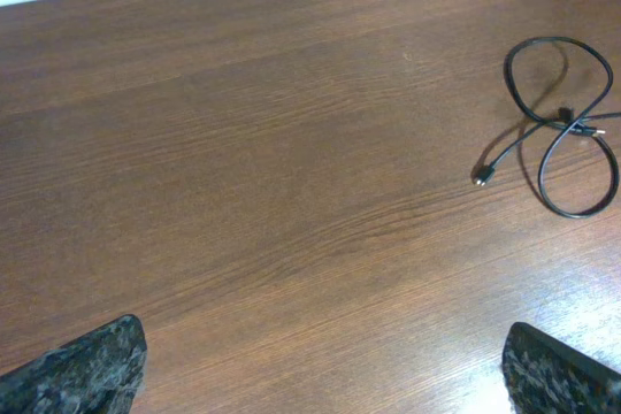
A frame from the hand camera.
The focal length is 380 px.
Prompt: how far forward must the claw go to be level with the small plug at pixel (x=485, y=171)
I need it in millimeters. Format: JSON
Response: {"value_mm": 381}

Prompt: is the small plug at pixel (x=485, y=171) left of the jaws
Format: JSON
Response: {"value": false}

